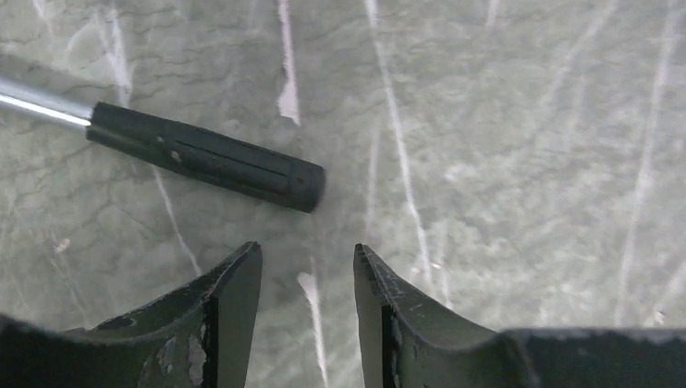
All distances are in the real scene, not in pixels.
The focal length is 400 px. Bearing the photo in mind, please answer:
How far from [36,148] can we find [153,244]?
0.150 ft

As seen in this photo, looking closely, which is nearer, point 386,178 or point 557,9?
point 386,178

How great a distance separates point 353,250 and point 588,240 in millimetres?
161

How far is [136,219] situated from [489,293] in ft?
0.564

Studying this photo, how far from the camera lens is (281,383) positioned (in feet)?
0.525

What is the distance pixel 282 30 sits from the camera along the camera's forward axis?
14.9cm

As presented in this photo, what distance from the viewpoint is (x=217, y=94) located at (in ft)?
0.459

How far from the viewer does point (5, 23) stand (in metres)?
0.111

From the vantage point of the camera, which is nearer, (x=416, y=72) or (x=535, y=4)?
(x=416, y=72)

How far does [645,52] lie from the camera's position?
10.00 inches

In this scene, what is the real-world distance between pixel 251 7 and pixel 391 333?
0.124 meters

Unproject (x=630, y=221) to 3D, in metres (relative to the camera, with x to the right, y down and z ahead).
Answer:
(0.185, 0.018, 0.263)

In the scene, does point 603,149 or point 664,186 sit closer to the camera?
point 603,149

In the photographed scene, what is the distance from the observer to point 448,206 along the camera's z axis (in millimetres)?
193

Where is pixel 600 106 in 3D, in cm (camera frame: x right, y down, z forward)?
(14.9, -5.1, 23.9)

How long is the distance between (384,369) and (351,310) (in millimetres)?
98

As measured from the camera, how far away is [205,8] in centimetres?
13.6

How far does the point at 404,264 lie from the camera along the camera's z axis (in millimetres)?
183

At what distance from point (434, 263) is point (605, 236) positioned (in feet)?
0.435

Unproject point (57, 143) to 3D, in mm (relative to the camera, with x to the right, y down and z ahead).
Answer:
(-89, -16, 119)

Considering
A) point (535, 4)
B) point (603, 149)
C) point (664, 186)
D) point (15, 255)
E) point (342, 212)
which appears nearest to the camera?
point (15, 255)

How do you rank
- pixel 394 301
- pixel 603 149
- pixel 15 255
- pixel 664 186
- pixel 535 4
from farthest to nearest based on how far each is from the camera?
1. pixel 664 186
2. pixel 603 149
3. pixel 535 4
4. pixel 15 255
5. pixel 394 301

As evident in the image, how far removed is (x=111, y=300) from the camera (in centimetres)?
12.9
